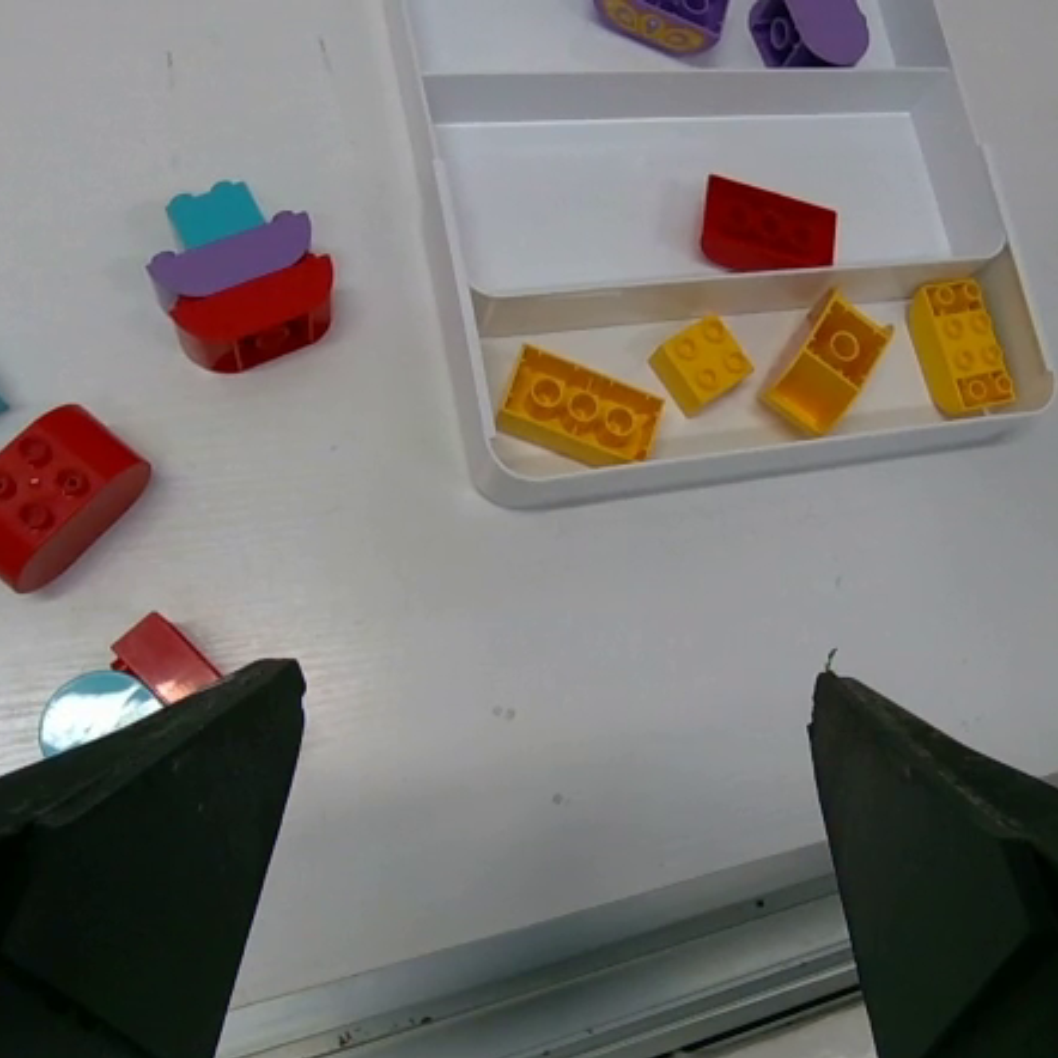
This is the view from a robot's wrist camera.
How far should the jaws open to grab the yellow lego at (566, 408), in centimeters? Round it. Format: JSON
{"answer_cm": 4}
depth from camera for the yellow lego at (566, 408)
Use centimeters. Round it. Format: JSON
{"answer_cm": 39}
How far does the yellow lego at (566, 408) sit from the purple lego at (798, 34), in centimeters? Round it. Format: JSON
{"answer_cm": 22}
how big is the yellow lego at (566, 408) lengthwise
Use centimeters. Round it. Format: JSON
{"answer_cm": 6}
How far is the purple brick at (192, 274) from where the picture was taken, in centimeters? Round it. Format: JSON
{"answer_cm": 34}
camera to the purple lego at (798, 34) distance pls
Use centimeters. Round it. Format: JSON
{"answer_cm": 44}
